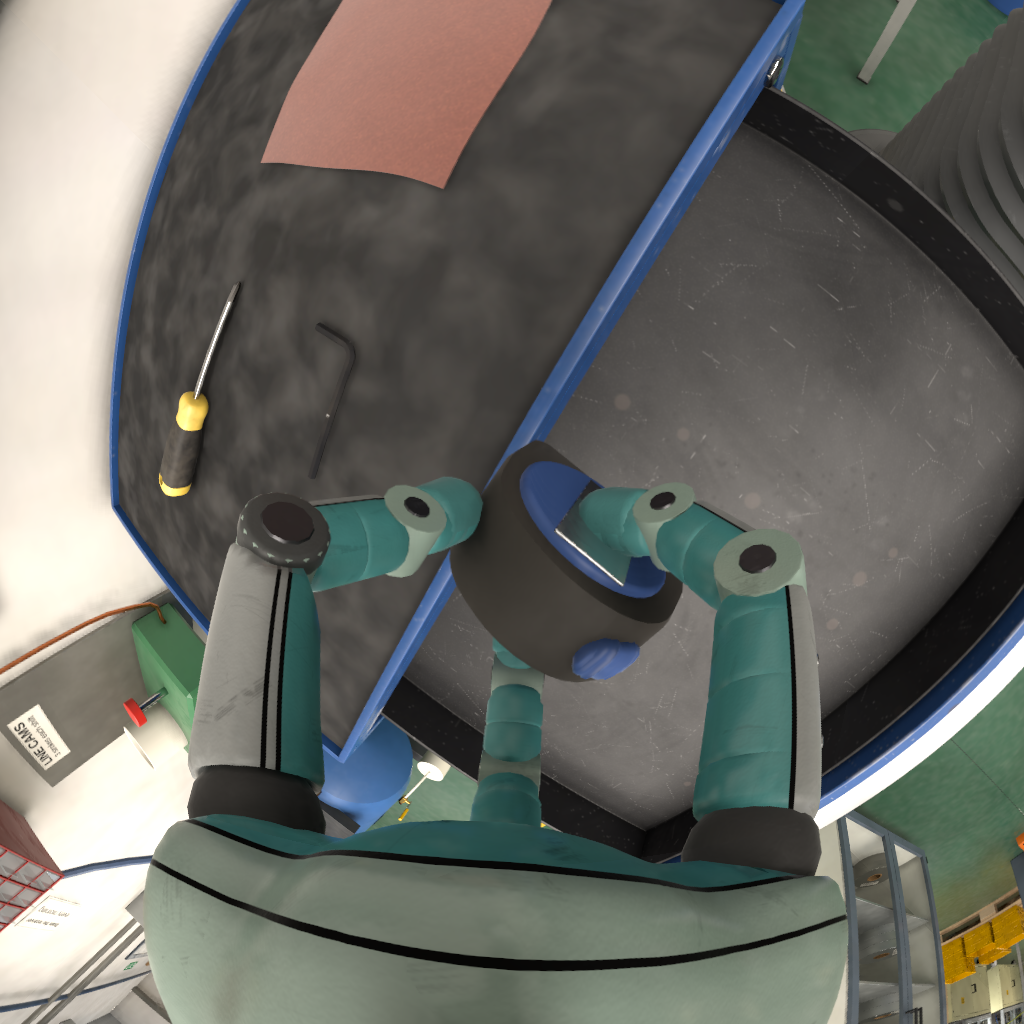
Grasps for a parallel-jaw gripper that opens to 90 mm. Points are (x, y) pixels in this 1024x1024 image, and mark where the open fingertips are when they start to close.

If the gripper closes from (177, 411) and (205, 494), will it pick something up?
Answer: Yes

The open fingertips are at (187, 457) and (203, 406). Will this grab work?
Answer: No

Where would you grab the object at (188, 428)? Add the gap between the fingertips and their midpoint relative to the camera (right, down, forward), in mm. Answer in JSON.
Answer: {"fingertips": [[192, 380], [216, 409]], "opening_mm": 43, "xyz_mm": [-246, -94, 294]}

